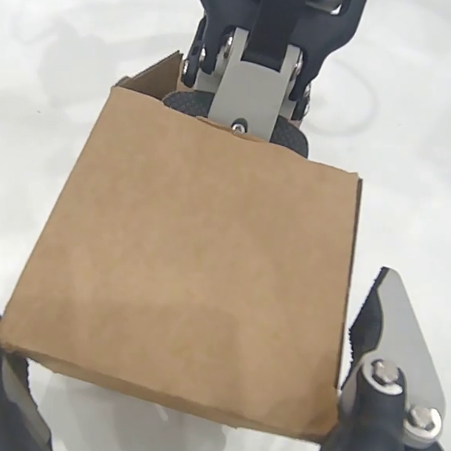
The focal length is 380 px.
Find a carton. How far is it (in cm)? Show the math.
Location: (192, 271)
Opposite edges: (63, 188), (345, 317)
Apparent span = sqrt((345 - 63)^2 + (317 - 188)^2) = 310 px
Actual span: about 8.2 cm
Depth = focal length * actual span / apparent span = 380 * 8.2 / 310 = 10.1 cm
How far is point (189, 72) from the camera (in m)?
0.14
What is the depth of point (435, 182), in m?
0.23
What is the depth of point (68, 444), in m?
0.14
